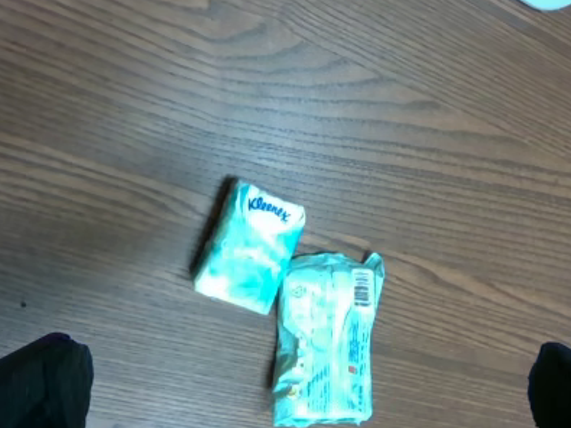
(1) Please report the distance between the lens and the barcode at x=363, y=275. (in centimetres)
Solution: 33.2 cm.
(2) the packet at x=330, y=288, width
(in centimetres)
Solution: 6.3 cm.
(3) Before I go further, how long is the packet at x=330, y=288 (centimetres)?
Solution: 11.6 cm.
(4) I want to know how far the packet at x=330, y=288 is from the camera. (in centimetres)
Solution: 32.2 cm.
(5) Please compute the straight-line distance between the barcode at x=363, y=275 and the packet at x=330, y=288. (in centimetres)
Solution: 2.7 cm.
